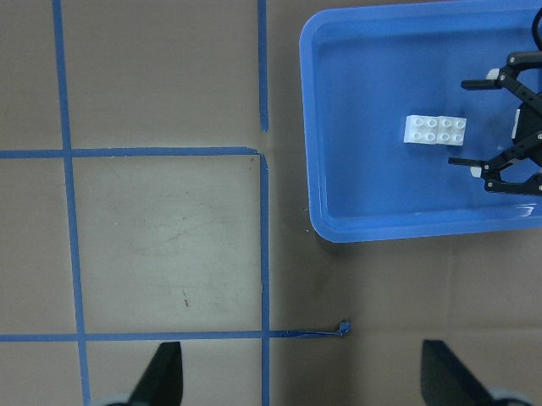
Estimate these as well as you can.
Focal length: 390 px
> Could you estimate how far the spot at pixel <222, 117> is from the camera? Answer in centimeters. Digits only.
47.6
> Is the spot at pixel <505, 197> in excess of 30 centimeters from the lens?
yes
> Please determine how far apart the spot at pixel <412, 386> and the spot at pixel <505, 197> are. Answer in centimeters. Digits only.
27.7
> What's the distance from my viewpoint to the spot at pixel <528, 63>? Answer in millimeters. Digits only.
389
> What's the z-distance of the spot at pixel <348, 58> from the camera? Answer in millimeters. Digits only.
468
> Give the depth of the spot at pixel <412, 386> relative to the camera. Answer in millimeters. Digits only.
527
